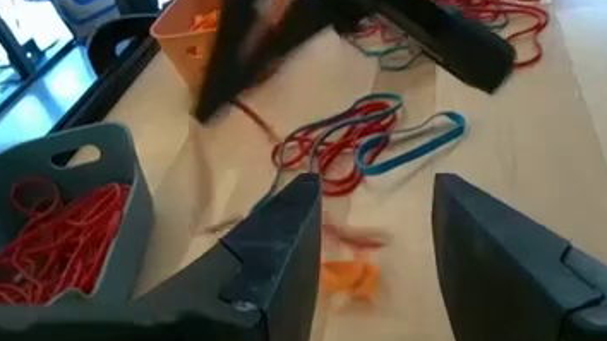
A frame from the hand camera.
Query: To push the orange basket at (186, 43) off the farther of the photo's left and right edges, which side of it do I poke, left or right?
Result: left
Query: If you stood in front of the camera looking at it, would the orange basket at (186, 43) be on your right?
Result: yes
